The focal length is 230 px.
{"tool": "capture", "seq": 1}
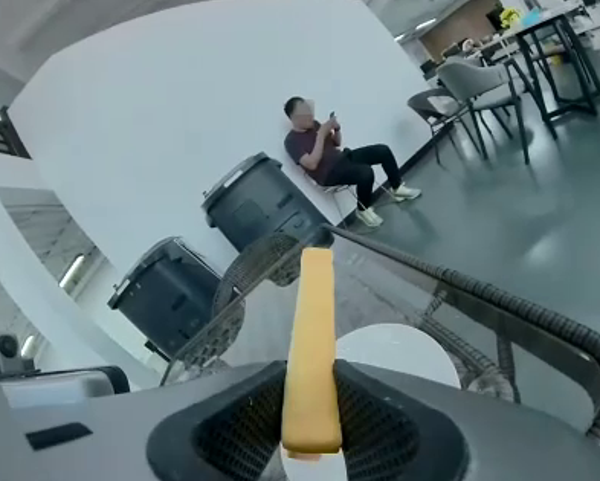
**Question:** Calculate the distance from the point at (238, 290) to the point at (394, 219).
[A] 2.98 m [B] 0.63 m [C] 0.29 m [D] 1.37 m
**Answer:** D

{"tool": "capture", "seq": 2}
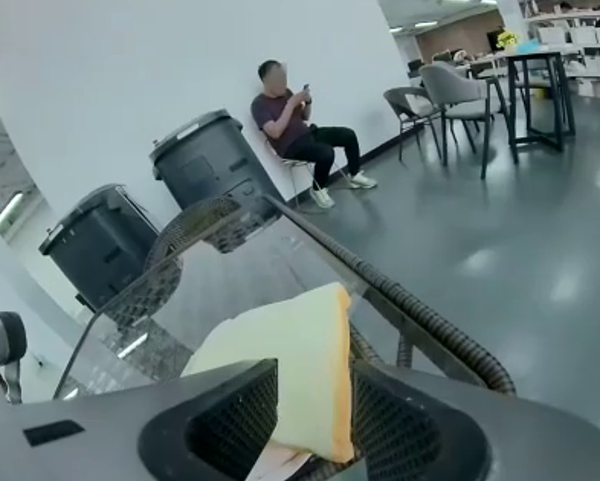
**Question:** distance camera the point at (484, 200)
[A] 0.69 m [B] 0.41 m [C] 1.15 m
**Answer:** C

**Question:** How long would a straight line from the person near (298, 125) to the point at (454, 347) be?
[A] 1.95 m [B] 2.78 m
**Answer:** A

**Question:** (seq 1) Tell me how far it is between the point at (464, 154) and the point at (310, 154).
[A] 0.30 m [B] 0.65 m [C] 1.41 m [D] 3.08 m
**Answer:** C

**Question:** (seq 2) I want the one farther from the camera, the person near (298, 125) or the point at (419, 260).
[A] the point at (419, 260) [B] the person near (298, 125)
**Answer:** B

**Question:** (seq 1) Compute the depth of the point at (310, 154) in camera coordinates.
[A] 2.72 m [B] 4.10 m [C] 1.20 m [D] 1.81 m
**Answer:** D

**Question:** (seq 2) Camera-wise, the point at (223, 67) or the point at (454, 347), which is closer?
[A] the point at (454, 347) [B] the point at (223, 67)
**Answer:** A

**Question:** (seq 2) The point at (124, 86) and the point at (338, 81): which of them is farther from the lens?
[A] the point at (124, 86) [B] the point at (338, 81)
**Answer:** B

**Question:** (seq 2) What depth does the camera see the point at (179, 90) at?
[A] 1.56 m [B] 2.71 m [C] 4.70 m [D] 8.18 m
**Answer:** A

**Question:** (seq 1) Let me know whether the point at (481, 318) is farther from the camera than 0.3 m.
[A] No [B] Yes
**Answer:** A

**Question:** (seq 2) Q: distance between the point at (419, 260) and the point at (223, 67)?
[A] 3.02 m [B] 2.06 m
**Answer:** B

